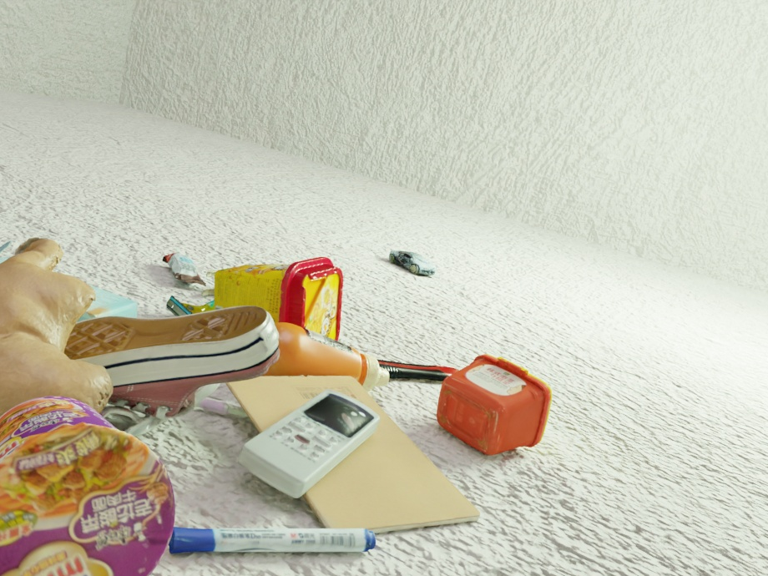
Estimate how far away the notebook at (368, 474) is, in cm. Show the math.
Edge pixels: (228, 386), (478, 515)
Physical span parallel to the image plane ≈ 24.2 cm
Apparent span = √((478 - 228)² + (515 - 386)²) = 281 px
Focal length ≈ 770 px
Depth = focal length · physical span / apparent span = 770 · 24.2 / 281 = 66.3 cm
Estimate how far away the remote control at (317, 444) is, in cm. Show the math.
Edge pixels: (262, 480), (355, 399)
Physical span parallel to the image plane ≈ 10.0 cm
Apparent span = √((355 - 262)² + (480 - 399)²) = 123 px
Depth = focal length · physical span / apparent span = 770 · 10.0 / 123 = 62.6 cm
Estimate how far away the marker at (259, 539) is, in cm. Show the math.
Edge pixels: (170, 540), (375, 540)
Physical span parallel to the image plane ≈ 13.8 cm
Apparent span = 375 - 170 = 205 px
Depth = focal length · physical span / apparent span = 770 · 13.8 / 205 = 51.8 cm
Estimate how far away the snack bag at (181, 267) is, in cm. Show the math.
Edge pixels: (163, 257), (204, 284)
Physical span parallel to the image plane ≈ 6.9 cm
Apparent span = √((204 - 163)² + (284 - 257)²) = 49 px
Depth = focal length · physical span / apparent span = 770 · 6.9 / 49 = 108.4 cm
